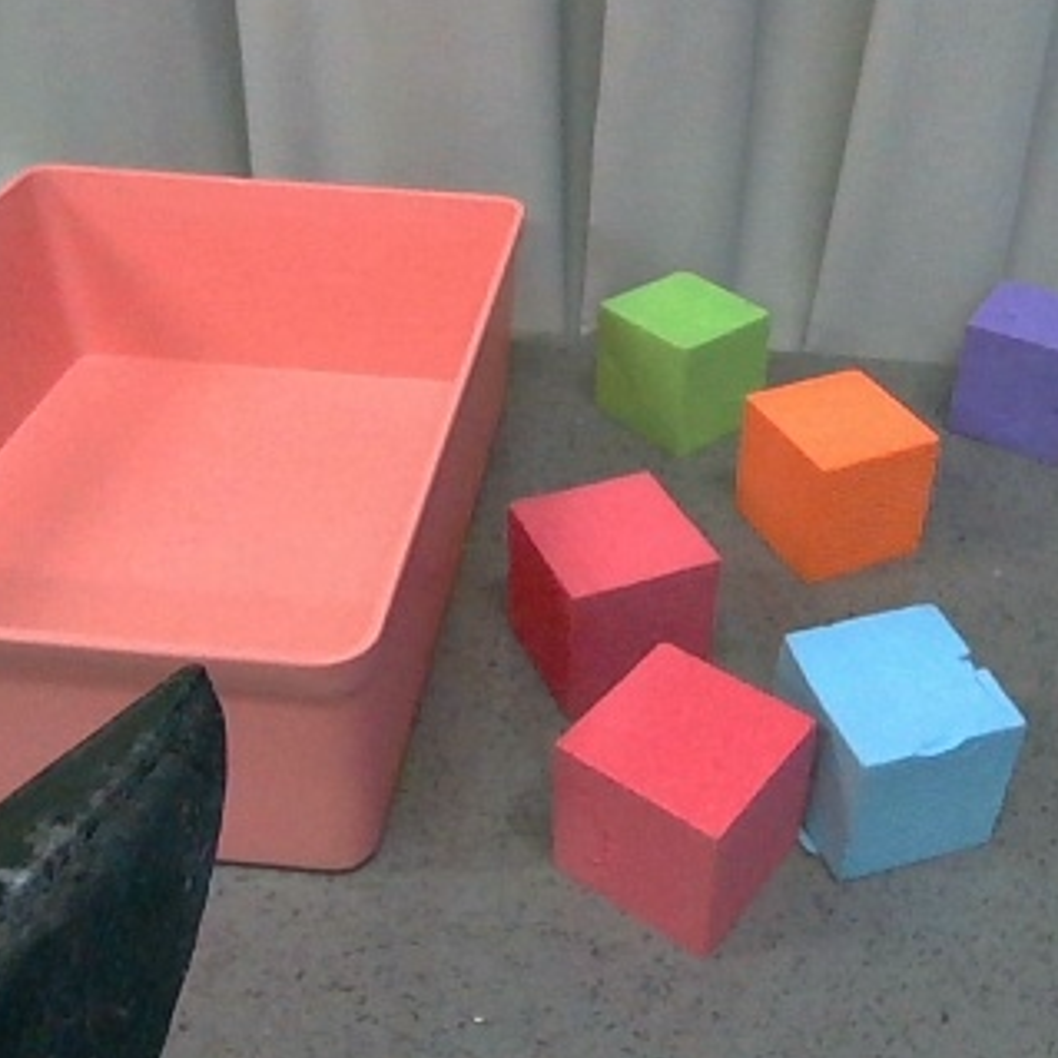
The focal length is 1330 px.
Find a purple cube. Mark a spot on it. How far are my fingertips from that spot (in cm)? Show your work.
Where the fingertips would meet: at (778, 717), depth ≈ 10.2 cm
Purple cube: at (1033, 343), depth ≈ 62.8 cm
Forward = object depth − fingertip depth = 62.8 − 10.2 = 52.6 cm
Right of the fingertips ≈ 17.4 cm
Down from the fingertips ≈ -8.2 cm
Total distance = √(forward² + right² + down²) = √(52.6² + 17.4² + (-8.2)²) = 56.0 cm
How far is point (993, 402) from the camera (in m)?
0.654
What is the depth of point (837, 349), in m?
0.730
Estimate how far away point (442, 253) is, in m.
0.640
